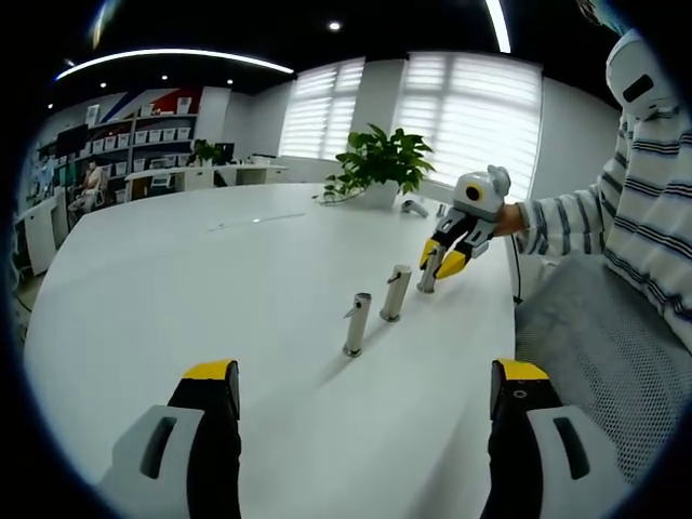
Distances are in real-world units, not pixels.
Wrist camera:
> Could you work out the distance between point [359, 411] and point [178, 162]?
5.220 m.
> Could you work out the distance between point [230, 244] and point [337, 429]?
0.352 m.
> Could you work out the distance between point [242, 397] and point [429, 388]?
0.156 m.
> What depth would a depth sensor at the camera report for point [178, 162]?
3.170 m.
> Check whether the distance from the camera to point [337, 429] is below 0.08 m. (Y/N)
N.
